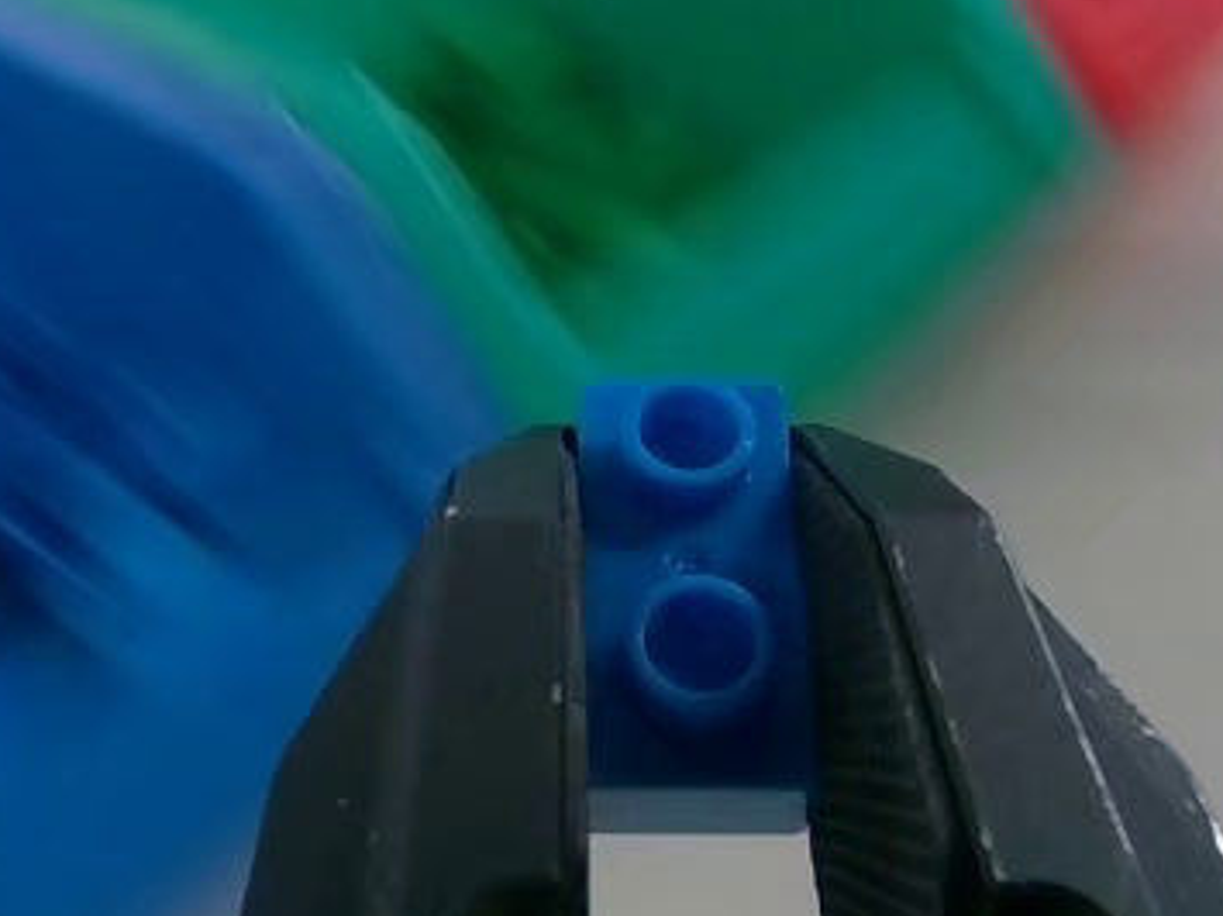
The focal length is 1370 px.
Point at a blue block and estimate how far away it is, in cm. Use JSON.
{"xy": [697, 618], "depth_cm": 8.3}
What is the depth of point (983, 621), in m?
0.070
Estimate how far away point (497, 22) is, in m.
0.296
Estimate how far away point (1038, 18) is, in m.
0.239
